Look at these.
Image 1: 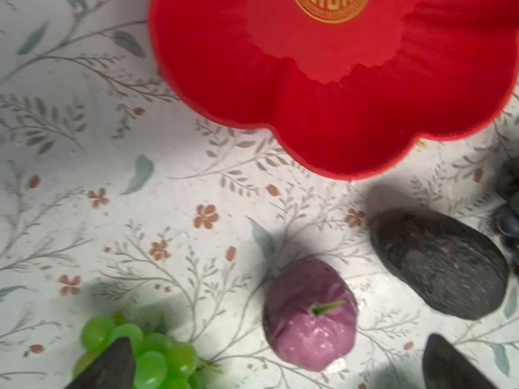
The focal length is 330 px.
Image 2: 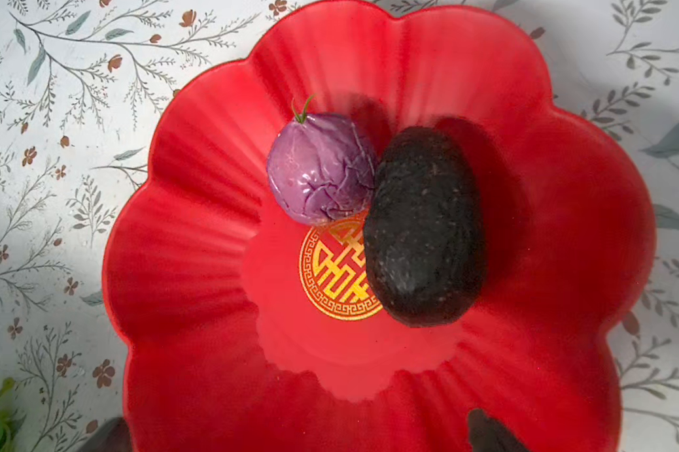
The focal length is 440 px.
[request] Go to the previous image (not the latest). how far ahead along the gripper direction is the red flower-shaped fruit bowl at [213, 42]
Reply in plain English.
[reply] 145 millimeters from the fingertips.
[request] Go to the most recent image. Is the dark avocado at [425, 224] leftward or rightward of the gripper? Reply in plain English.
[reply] Pretty sure it's right.
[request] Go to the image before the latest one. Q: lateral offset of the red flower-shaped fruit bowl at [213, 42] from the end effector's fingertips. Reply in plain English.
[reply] My estimate is 35 millimeters to the left.
